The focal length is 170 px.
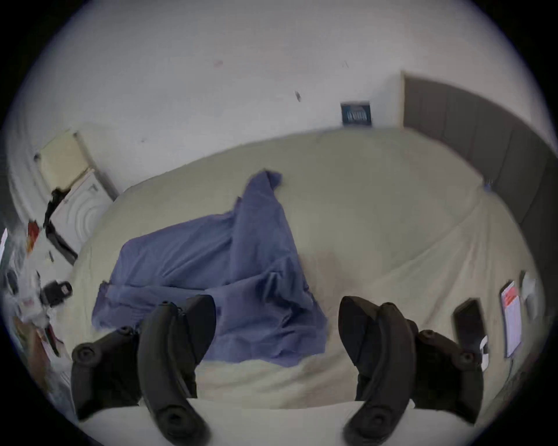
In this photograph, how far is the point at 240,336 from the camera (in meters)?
0.188

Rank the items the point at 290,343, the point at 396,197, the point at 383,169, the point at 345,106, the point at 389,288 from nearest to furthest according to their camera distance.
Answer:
the point at 290,343
the point at 389,288
the point at 396,197
the point at 383,169
the point at 345,106

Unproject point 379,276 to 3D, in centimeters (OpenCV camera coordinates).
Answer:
(15.3, 8.1, 21.5)

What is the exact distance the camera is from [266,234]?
29.8 cm

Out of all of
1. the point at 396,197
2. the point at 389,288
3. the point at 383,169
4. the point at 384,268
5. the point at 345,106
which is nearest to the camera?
the point at 389,288

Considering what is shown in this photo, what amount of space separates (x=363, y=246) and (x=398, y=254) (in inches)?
2.54

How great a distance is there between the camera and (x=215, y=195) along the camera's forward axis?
0.469m

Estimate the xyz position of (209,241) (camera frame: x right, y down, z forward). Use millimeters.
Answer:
(-143, 37, 318)

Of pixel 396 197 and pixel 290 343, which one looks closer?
pixel 290 343

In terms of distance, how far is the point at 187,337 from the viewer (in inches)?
2.52

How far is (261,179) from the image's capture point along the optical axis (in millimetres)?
383

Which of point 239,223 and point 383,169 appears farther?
point 383,169

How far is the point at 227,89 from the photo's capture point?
60.5 cm

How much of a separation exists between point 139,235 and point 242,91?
2.525 feet

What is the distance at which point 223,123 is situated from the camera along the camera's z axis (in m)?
0.733

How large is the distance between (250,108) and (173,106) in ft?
1.455

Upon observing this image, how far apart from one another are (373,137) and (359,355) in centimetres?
73.4

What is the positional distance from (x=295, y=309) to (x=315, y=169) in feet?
1.222

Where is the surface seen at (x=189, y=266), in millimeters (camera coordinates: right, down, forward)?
(-175, 83, 283)

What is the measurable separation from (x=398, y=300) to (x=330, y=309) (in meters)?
0.105

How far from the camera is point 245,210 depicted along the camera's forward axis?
0.326 meters

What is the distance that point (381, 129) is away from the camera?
0.610 meters

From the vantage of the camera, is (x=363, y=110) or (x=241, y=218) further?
(x=363, y=110)
